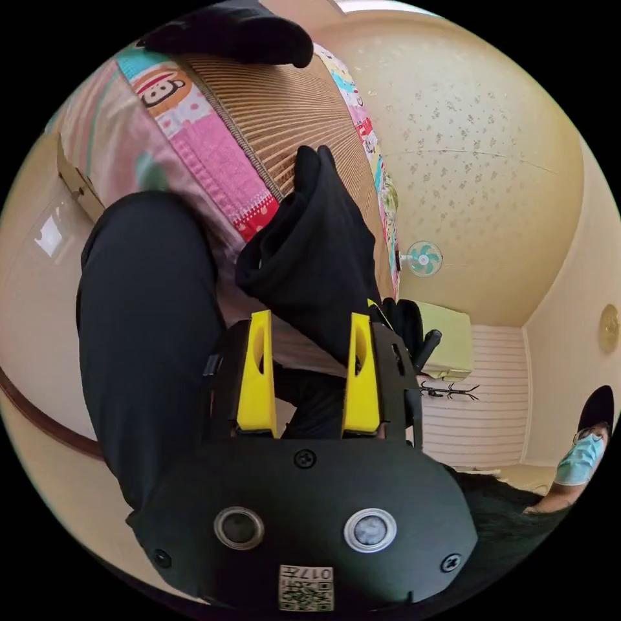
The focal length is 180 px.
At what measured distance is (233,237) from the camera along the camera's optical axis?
18.7cm

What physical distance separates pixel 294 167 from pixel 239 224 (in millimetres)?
134

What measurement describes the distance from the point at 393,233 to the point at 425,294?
1.24 m

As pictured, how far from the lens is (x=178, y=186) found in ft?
0.42

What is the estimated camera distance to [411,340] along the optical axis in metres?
0.69

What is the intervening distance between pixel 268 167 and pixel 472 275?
260.5 cm

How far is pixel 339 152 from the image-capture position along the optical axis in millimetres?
378

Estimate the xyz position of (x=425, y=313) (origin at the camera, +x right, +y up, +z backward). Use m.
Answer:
(1.617, 0.039, -2.360)

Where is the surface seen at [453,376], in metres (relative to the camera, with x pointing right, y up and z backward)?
(1.960, -0.846, -2.058)

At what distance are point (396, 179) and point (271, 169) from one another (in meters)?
1.70

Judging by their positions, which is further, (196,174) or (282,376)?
(282,376)

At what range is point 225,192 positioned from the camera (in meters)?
0.15

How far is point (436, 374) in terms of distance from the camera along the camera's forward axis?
2.17 metres

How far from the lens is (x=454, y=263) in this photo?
1740 mm

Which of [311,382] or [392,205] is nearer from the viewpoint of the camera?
[311,382]

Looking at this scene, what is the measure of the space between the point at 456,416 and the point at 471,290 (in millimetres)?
1776

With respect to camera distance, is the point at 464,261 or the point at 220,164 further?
the point at 464,261

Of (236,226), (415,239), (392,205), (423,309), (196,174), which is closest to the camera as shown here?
(196,174)

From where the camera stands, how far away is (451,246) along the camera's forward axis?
1.59 m

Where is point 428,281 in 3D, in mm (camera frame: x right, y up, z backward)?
(1506, 461, -2109)

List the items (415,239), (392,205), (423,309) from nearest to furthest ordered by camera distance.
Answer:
(392,205) < (415,239) < (423,309)

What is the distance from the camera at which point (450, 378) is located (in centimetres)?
210.6

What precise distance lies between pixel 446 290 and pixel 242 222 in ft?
8.95
